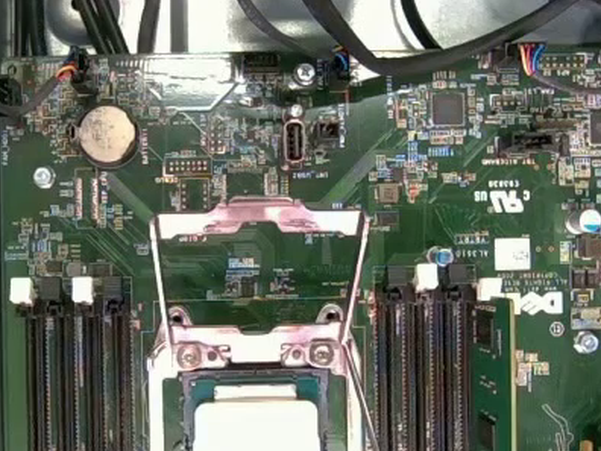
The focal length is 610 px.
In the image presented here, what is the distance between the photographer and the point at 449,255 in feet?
0.710

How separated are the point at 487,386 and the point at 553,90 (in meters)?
0.110

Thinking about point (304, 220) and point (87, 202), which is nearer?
point (304, 220)

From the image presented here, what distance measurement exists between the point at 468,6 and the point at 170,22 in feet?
0.377

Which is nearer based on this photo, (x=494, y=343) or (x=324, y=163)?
(x=494, y=343)

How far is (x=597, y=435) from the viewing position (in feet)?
0.745

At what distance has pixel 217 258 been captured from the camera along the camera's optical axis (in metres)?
0.214

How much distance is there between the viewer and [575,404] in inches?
8.94

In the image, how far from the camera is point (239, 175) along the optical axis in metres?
0.217

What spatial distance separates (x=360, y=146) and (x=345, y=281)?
4.9 centimetres

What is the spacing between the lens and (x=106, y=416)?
20.4 cm

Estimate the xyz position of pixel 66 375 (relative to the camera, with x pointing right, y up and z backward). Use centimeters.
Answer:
(-8.2, -5.3, -20.1)

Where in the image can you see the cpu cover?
(258, 214)

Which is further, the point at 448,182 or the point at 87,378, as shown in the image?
the point at 448,182

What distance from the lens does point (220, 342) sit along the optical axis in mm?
207

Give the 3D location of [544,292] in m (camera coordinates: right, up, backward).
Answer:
(0.088, -0.025, -0.228)

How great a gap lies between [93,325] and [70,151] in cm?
6.3

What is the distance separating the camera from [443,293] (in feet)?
0.698
